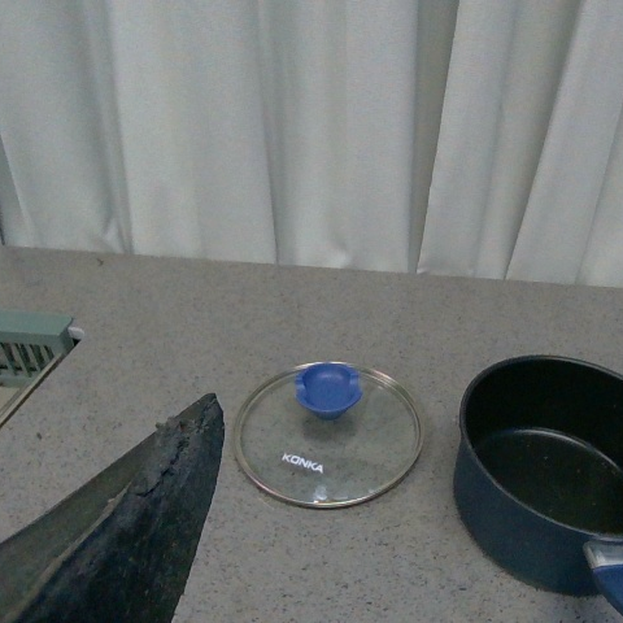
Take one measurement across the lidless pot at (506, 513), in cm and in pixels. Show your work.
Real size ≈ 18.0 cm
Opposite edges: (543, 355), (579, 594)
Size in pixels = √((579 - 543)² + (594 - 355)²) = 242 px
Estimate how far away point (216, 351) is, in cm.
56.2
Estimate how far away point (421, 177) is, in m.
0.657
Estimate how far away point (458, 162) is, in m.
0.620
